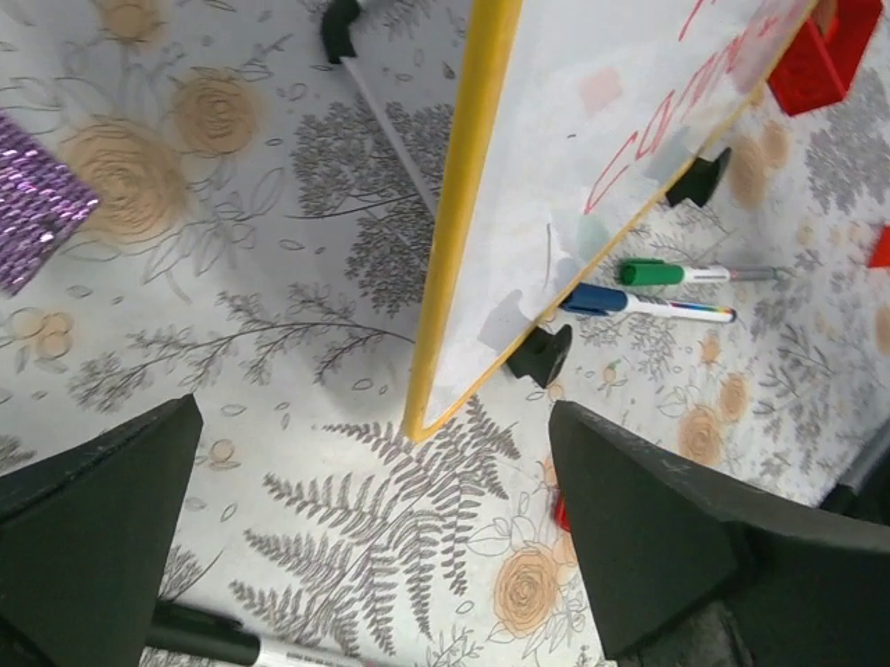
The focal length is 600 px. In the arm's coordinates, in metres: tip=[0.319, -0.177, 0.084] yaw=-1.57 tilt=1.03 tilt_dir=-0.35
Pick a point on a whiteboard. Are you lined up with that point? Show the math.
Whiteboard: pixel (625, 77)
Going straight down, the gripper lands at: (270, 404)
Offset right in the picture ≈ 0.044 m
Offset up in the picture ≈ 0.081 m
Picture right, in the arm's axes = (cos(yaw), sin(yaw)) = (cos(-1.57), sin(-1.57)) = (0.001, -1.000)
Picture up, in the arm's axes = (-sin(yaw), cos(yaw)) = (1.000, 0.001)
Move = offset right × picture right + offset up × picture up = 0.044 × (0.001, -1.000) + 0.081 × (1.000, 0.001) = (0.081, -0.044) m
New position = tip + move = (0.319, -0.177) + (0.081, -0.044) = (0.400, -0.221) m
Length of the move = √(0.081² + (-0.044)²) = 0.092 m
Lined up (within 0.02 m)? 0.092 ≥ 0.02, so no
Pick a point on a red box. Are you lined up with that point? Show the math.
Red box: pixel (812, 75)
Going straight down, the gripper lands at: (270, 404)
Offset right in the picture ≈ 0.334 m
Offset up in the picture ≈ 0.197 m
Picture right, in the arm's axes = (cos(yaw), sin(yaw)) = (cos(-1.57), sin(-1.57)) = (0.001, -1.000)
Picture up, in the arm's axes = (-sin(yaw), cos(yaw)) = (1.000, 0.001)
Move = offset right × picture right + offset up × picture up = 0.334 × (0.001, -1.000) + 0.197 × (1.000, 0.001) = (0.197, -0.334) m
New position = tip + move = (0.319, -0.177) + (0.197, -0.334) = (0.516, -0.511) m
Length of the move = √(0.197² + (-0.334)²) = 0.388 m
Lined up (within 0.02 m)? 0.388 ≥ 0.02, so no
